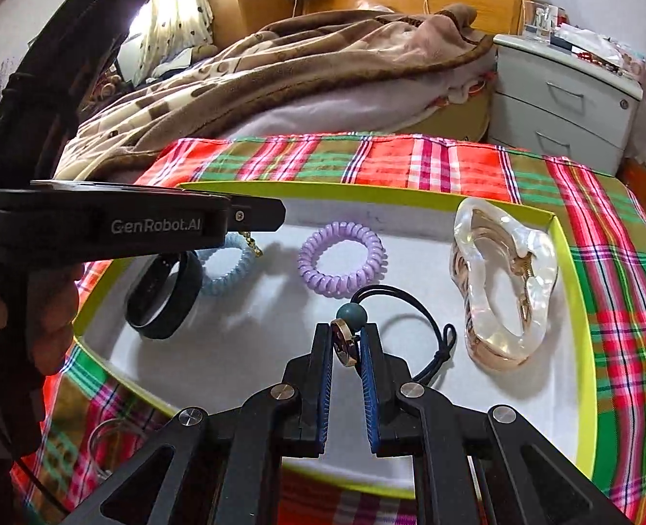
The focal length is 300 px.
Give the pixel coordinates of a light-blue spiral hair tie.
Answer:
[229, 268]

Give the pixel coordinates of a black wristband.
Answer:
(164, 297)

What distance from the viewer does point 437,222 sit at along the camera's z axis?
17.2 centimetres

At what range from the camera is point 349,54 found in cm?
49.9

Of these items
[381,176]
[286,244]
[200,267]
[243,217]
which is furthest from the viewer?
[381,176]

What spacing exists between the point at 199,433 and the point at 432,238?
164mm

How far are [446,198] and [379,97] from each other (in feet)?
1.39

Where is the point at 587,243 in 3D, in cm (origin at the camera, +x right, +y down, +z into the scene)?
(19.1, -1.3, 15.3)

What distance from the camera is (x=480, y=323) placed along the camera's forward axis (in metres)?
0.10

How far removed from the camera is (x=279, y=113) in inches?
17.63

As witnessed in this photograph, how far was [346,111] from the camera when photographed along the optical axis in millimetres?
474

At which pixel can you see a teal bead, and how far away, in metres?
(351, 314), 0.121 metres

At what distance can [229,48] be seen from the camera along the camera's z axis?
1.00 metres

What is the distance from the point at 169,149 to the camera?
345 millimetres

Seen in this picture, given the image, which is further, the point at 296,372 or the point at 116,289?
the point at 116,289

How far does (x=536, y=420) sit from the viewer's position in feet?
0.32

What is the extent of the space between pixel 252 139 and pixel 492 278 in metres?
0.28

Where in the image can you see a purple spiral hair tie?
[343, 265]

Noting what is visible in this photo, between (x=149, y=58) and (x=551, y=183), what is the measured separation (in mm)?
2513

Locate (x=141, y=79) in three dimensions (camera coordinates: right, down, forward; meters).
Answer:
(-1.381, -1.343, 1.608)

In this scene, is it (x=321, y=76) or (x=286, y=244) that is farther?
(x=321, y=76)
